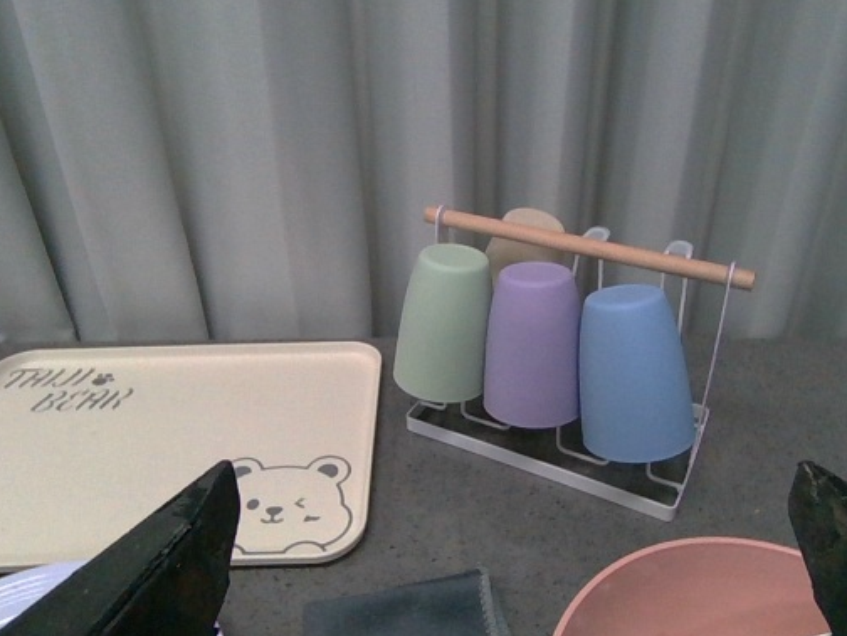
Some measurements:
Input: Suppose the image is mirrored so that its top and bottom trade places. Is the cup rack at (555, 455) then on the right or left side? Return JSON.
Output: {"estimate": "right"}
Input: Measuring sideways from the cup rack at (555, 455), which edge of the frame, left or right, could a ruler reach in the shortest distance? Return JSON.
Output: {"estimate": "right"}
